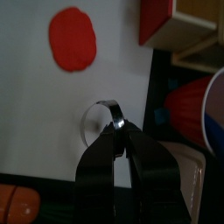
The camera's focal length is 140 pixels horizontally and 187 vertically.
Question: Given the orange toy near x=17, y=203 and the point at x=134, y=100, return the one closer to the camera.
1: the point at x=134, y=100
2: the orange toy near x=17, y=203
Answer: 2

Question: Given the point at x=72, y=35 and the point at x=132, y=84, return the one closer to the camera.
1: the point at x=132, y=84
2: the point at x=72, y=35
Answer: 2

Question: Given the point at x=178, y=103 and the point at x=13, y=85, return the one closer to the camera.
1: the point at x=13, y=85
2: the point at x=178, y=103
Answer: 1

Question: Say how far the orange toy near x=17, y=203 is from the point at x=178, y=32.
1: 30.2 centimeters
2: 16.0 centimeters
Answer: 1

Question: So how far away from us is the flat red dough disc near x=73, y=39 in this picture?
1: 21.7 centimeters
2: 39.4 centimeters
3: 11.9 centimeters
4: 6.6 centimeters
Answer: 1

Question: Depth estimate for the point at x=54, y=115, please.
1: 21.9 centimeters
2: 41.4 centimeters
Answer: 1

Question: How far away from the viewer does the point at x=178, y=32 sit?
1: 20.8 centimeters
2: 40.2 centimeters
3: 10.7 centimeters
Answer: 1

